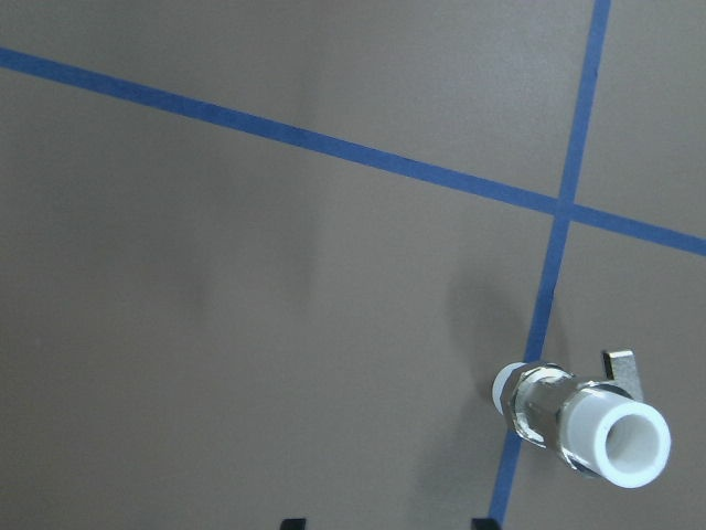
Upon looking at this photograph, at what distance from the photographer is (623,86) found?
0.30m

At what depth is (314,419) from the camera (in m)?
0.28

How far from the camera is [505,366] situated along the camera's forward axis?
0.29 metres

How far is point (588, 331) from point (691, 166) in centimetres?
12.0

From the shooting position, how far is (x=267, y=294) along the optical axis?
0.920 feet

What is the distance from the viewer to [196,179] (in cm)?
27.7

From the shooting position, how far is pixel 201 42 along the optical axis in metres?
0.28

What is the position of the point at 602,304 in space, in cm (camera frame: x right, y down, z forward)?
(14.7, 2.2, 30.2)

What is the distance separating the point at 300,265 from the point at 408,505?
14.8 cm

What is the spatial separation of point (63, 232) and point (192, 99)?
98 millimetres

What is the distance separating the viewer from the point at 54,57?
27.0 cm

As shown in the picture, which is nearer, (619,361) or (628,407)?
(628,407)

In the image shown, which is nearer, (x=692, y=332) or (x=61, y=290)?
(x=61, y=290)

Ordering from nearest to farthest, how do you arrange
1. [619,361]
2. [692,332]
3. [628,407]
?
[628,407] → [619,361] → [692,332]

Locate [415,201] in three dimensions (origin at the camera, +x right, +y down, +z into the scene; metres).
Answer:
(0.035, -0.037, 0.290)

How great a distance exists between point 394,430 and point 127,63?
9.73 inches

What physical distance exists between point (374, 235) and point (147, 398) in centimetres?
15.1

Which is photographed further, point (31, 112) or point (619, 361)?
point (31, 112)

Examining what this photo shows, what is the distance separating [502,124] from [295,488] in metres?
0.24

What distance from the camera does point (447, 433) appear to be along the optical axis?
0.29m

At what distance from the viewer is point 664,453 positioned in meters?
0.20

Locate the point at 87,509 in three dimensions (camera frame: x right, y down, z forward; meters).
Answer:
(-0.140, 0.128, 0.270)

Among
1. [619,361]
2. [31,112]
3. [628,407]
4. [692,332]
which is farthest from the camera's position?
[692,332]
